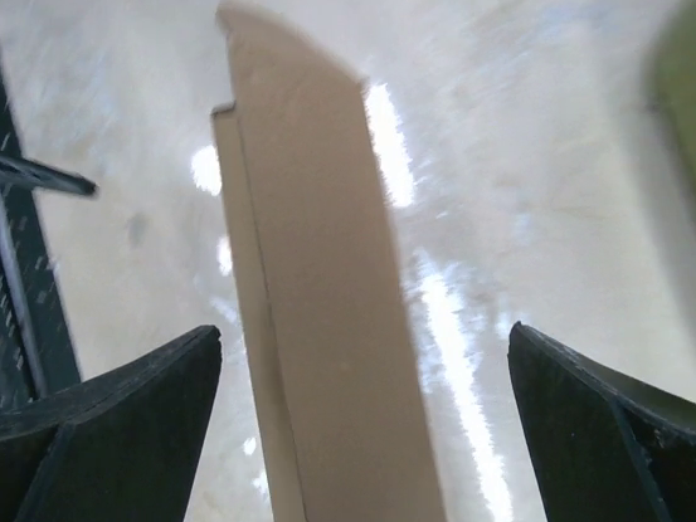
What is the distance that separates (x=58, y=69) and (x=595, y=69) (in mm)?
420

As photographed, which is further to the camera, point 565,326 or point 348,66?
point 348,66

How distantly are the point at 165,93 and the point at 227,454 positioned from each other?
27.9cm

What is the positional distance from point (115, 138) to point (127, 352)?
16.6 centimetres

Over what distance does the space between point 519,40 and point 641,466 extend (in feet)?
1.228

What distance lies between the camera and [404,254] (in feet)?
1.205

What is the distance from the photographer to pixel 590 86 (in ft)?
1.215

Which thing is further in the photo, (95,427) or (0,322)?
(0,322)

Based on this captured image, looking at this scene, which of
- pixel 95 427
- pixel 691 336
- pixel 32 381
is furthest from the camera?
pixel 32 381

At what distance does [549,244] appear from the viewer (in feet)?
1.182

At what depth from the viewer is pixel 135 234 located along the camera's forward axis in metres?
0.383

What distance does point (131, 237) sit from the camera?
1.256 feet

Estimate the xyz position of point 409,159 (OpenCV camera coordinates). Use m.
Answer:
(0.047, -0.077, 0.374)

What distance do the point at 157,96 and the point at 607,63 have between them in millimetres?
348

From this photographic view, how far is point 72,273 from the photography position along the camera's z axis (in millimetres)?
383

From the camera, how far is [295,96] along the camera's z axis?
0.174m

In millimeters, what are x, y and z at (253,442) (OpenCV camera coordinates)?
(-69, 132, 360)

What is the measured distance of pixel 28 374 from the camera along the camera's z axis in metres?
0.375

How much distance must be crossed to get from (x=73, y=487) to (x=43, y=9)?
45.5 centimetres

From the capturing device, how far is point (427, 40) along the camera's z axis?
1.257 ft

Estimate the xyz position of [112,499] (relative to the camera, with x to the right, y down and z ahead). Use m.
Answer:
(-0.042, 0.042, 0.087)

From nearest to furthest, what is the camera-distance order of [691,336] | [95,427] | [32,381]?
[95,427]
[691,336]
[32,381]
